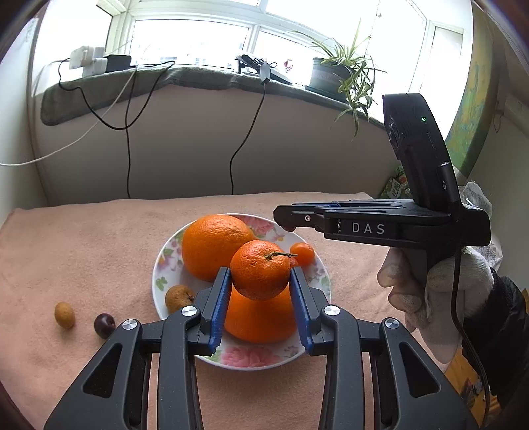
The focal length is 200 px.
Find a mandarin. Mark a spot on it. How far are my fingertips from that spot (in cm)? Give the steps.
Where the fingertips would meet: at (259, 272), depth ≈ 13.1 cm
Mandarin: at (260, 270), depth ≈ 10.7 cm
Forward = object depth - fingertip depth = 10.7 - 13.1 = -2.4 cm
Right of the fingertips ≈ 0.0 cm
Down from the fingertips ≈ -0.8 cm
Straight-line distance = sqrt(forward^2 + right^2 + down^2) = sqrt((-2.4)^2 + 0.0^2 + (-0.8)^2) = 2.5 cm
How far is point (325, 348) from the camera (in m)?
0.065
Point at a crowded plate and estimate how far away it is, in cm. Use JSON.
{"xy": [251, 359], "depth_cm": 13.3}
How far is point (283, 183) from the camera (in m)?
0.540
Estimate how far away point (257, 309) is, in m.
0.134
